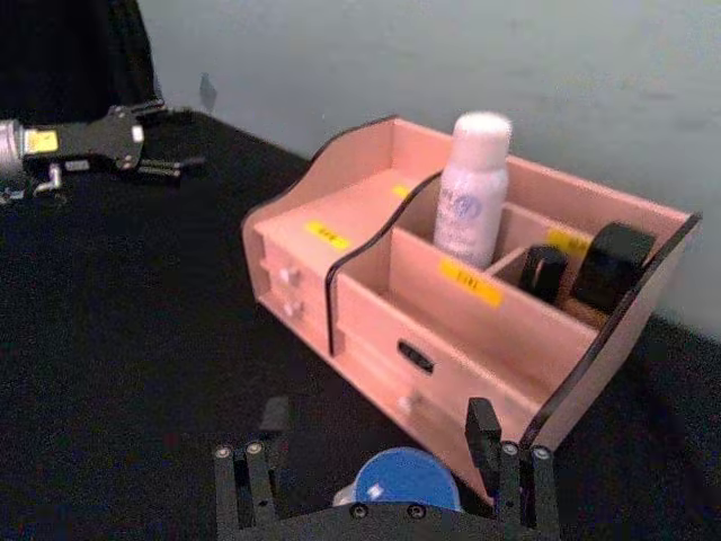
- the facial cleanser at <473, 186> range from camera: 28 cm
- the watermelon frost at <399, 480> compared to the tiered storage box at <371, 303>, nearer: the watermelon frost
- distance to the spot at <326, 147> minus distance to the spot at <365, 357>: 6 cm
- the spot at <686, 488> distance to camera: 28 cm
- measured depth of the spot at <675, 94>: 34 cm
- line length the watermelon frost at <399, 480> to the facial cleanser at <473, 186>: 18 cm
- measured depth of the spot at <135, 436>: 32 cm
- direct distance the tiered storage box at <371, 303>–the spot at <463, 215>: 8 cm
